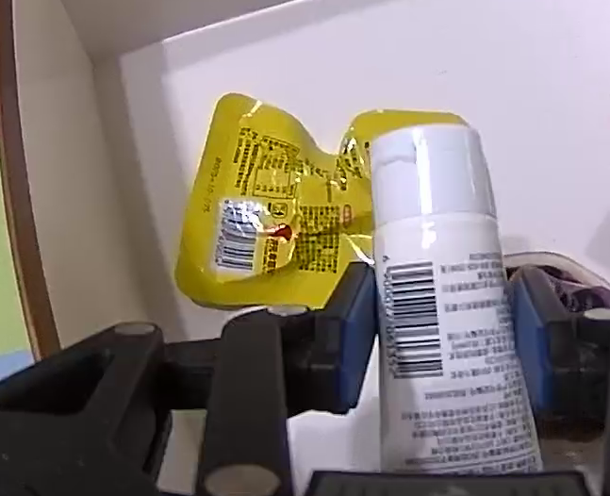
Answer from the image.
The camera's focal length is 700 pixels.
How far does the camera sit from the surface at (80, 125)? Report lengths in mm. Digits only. 232
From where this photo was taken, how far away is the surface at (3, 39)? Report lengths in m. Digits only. 0.166
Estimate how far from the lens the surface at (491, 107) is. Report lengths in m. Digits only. 0.276
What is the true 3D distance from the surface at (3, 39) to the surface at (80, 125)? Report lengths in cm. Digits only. 6.6
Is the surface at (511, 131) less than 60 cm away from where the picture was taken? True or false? true
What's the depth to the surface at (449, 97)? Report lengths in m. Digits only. 0.278
